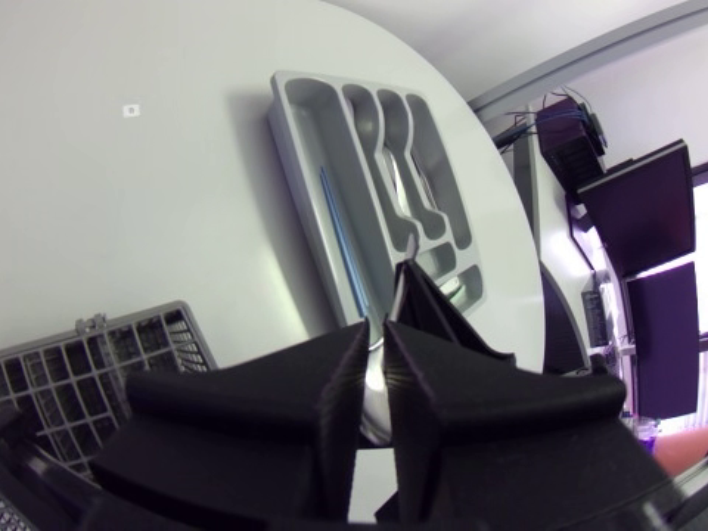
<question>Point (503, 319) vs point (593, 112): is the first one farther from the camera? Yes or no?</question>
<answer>No.</answer>
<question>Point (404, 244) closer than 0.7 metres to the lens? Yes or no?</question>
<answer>Yes.</answer>
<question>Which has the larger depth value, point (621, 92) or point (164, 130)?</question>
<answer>Point (621, 92).</answer>
